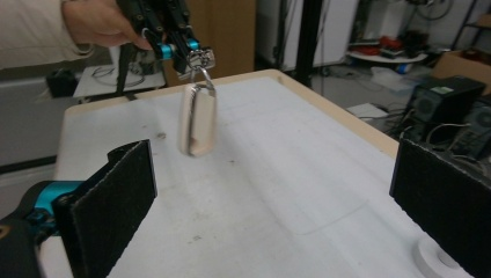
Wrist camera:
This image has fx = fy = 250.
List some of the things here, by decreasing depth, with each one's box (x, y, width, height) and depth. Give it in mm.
- cardboard box: [432, 51, 59, 44]; 2031 mm
- brown cardboard panel: [164, 0, 92, 86]; 1893 mm
- black speaker: [453, 96, 38, 64]; 1364 mm
- black speaker: [405, 75, 80, 67]; 1353 mm

